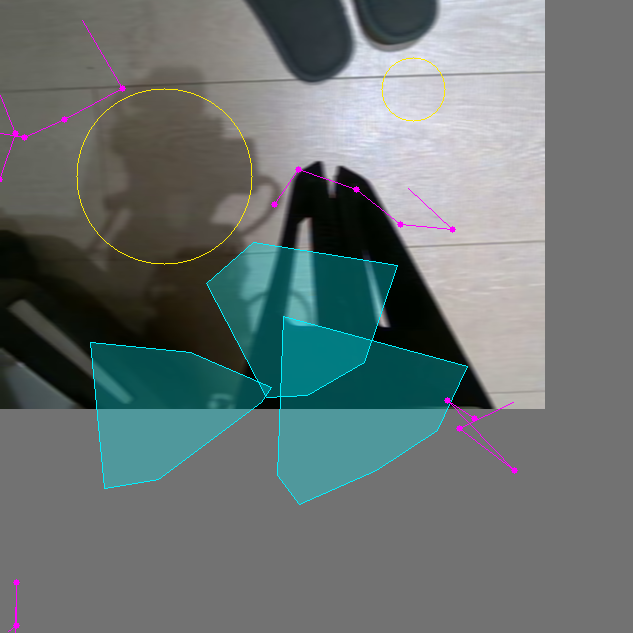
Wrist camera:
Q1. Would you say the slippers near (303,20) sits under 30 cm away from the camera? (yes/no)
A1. No.

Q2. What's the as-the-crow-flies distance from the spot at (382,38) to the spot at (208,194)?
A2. ~25.4 cm.

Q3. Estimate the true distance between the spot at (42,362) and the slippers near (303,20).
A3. ~38.9 cm.

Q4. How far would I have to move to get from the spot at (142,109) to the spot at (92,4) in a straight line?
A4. ~12.0 cm.

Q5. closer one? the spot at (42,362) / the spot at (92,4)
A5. The spot at (42,362).

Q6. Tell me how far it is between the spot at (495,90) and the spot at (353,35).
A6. ~17.0 cm.

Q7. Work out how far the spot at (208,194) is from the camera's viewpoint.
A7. ~54.2 cm.

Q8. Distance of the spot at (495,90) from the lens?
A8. ~50.8 cm.

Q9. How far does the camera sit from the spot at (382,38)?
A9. ~48.7 cm.

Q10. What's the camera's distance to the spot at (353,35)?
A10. ~50.1 cm.

